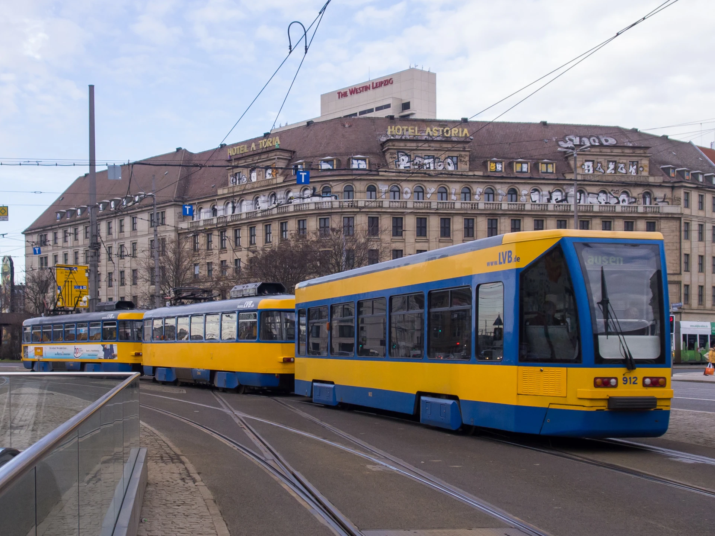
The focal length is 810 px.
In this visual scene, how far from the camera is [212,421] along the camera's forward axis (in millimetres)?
15646

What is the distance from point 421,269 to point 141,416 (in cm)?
719

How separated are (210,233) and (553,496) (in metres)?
73.4

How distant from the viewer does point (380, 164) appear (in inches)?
2900

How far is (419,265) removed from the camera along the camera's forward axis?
45.8ft

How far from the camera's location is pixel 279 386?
74.1 ft

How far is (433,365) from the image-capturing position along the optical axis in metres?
13.2

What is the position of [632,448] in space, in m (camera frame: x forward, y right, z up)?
(11.35, 3.82, -2.51)

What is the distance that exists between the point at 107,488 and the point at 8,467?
2342 mm

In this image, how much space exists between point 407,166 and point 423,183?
2.99 metres

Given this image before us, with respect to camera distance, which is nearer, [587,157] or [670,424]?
[670,424]

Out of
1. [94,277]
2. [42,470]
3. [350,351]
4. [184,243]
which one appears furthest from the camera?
[184,243]

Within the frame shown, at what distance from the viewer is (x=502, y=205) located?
74.7m

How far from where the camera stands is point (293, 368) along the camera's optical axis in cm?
2249

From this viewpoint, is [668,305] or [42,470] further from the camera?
[668,305]

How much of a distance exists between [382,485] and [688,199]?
246 feet

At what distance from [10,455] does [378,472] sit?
5128 millimetres

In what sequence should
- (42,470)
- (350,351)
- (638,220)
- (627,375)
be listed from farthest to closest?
(638,220), (350,351), (627,375), (42,470)

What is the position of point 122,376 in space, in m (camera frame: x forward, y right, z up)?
(7.82, -2.27, -1.06)

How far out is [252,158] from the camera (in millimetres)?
76542

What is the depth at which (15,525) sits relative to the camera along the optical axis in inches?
94.1

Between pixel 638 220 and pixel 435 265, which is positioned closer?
pixel 435 265

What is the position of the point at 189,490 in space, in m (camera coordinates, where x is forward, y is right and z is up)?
(8.28, -1.72, -2.28)
